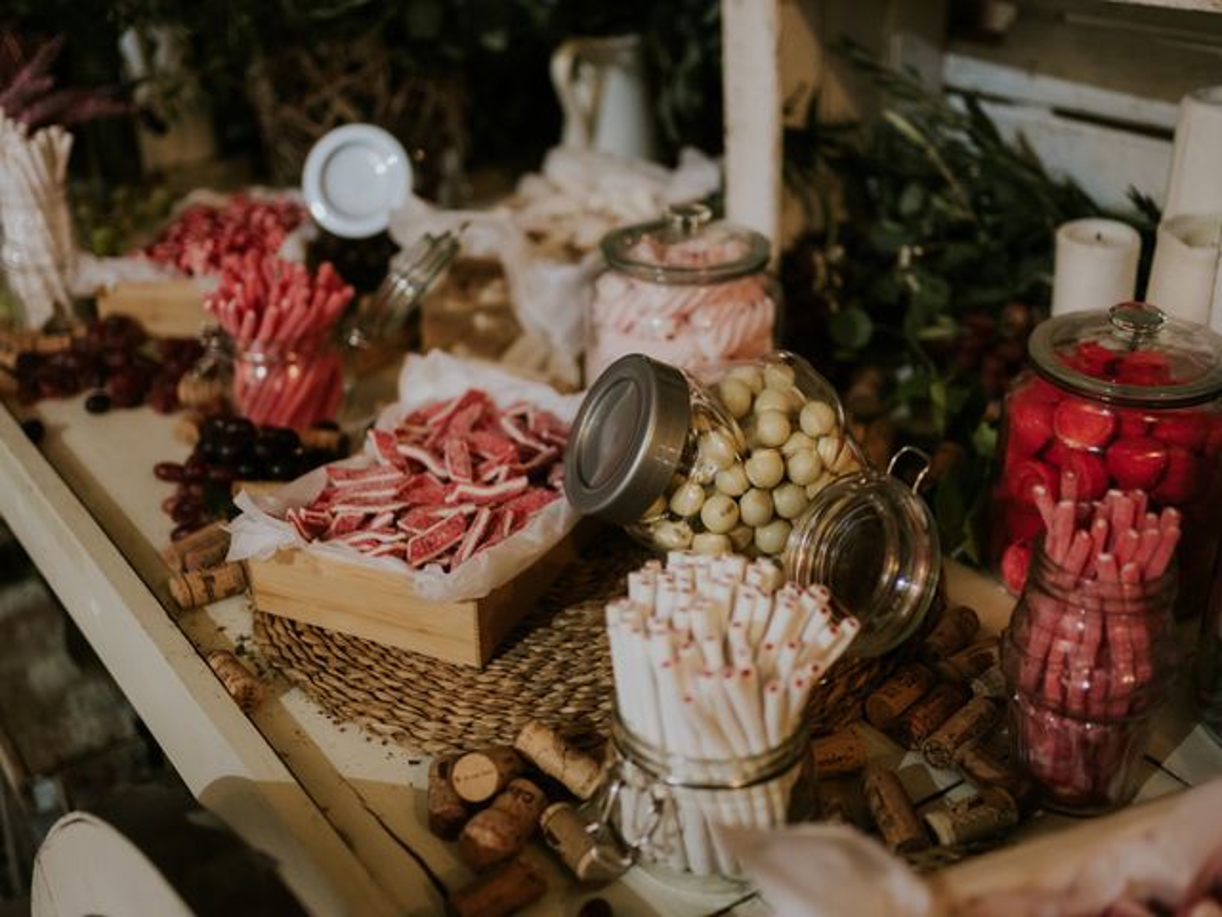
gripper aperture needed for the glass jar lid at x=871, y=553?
9.3 centimetres
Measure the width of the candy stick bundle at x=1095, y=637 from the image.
7.3 centimetres
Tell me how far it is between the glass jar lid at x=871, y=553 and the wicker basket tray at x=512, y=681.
20.6 centimetres
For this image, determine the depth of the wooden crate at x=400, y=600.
110.8 centimetres
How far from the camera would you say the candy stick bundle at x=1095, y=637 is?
97.4 centimetres
